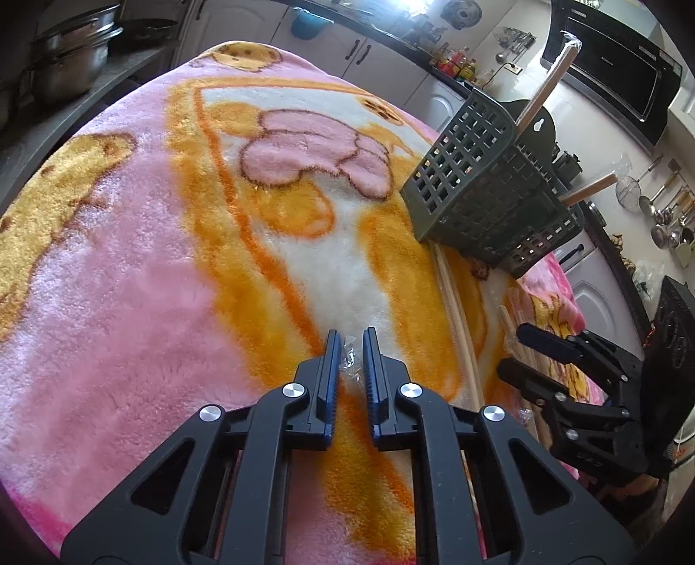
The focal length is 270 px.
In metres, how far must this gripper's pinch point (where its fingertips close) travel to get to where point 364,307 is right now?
0.023

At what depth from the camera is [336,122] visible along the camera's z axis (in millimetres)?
265

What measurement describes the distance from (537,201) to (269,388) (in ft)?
0.770

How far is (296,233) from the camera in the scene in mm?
145

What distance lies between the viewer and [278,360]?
0.337 feet

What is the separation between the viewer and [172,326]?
87 millimetres

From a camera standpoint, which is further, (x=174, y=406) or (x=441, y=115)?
(x=441, y=115)

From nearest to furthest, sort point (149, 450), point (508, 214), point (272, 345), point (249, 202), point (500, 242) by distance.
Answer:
point (149, 450)
point (272, 345)
point (249, 202)
point (508, 214)
point (500, 242)

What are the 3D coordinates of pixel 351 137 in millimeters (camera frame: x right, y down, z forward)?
(5, -149, 259)

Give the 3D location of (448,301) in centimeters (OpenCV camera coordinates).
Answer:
(7.1, 1.7, 17.8)

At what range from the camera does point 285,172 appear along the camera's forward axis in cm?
17.0

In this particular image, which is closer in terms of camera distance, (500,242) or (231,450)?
(231,450)

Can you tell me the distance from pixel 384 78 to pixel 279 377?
4.908 ft

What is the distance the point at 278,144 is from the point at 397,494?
23.5 centimetres

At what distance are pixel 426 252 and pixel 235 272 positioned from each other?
14.2 centimetres

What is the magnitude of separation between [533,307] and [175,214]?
1.117 feet

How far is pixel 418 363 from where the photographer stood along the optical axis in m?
0.137

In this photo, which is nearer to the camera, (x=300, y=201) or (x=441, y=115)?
(x=300, y=201)

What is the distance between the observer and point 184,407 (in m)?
0.074

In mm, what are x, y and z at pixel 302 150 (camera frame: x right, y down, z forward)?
(-35, -101, 196)

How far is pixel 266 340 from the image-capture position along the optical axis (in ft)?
0.345

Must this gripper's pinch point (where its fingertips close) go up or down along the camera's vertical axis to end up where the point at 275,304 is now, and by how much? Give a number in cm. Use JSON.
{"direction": "up", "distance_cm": 2.3}

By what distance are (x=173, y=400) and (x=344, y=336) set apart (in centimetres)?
8.1

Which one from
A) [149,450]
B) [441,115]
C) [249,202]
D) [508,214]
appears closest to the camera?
[149,450]

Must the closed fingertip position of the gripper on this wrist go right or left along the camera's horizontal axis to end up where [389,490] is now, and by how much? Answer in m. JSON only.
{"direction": "right", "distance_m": 0.019}

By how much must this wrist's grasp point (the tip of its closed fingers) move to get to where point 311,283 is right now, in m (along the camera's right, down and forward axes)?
(-0.017, -0.032, 0.001)

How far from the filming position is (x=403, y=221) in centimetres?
21.0
